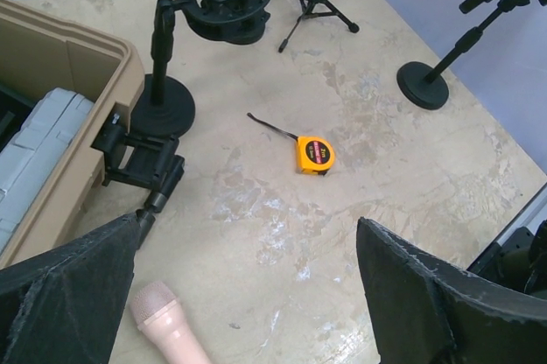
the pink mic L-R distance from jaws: left: 10.1 centimeters
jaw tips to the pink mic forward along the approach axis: 5.6 centimeters
